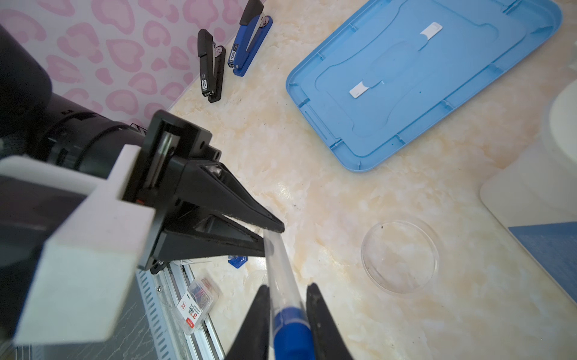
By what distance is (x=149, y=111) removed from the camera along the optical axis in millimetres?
605

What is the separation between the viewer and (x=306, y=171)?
35.7 centimetres

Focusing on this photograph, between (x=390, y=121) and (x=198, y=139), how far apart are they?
0.29 metres

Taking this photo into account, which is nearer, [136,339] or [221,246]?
[221,246]

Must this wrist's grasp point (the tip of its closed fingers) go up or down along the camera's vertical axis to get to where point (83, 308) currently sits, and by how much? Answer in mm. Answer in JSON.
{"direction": "up", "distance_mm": 19}

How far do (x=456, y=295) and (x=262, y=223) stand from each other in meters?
0.26

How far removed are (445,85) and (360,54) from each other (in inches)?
5.78

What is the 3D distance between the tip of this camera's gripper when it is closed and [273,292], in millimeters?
6

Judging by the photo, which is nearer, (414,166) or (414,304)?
(414,304)

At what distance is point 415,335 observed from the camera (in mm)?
249

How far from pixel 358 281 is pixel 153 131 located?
0.29 m

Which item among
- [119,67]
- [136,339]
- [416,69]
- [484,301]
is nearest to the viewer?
[484,301]

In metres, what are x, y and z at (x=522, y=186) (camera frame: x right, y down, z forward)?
(0.203, 0.005, 0.174)

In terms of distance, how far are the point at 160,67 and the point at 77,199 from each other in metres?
0.63

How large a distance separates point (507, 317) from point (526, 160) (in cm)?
17.7

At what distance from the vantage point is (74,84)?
1.554 feet

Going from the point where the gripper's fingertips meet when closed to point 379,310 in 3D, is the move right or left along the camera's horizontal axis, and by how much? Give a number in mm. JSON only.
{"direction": "right", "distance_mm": 124}

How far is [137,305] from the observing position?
420mm

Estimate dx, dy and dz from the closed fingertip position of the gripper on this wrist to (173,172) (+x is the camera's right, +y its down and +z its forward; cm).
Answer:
(-6.7, -5.5, 2.7)

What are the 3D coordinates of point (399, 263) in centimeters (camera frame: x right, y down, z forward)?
(15.1, 10.5, 27.3)

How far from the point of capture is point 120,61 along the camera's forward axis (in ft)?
1.62

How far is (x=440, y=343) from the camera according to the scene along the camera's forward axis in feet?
0.78

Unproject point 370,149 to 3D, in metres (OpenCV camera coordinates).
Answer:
(0.131, -0.046, 0.318)

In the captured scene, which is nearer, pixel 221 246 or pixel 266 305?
pixel 266 305

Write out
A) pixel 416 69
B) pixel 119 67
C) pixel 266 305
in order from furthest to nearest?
pixel 119 67 → pixel 416 69 → pixel 266 305

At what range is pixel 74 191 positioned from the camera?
6.6cm

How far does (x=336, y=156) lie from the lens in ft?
1.10
